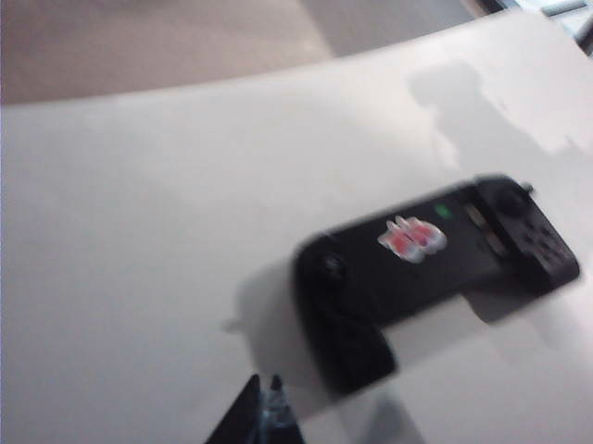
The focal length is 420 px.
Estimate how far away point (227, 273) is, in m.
0.322
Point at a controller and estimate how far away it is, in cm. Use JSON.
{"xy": [372, 272], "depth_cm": 30.8}
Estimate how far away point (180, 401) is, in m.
0.279
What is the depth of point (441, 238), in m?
0.331
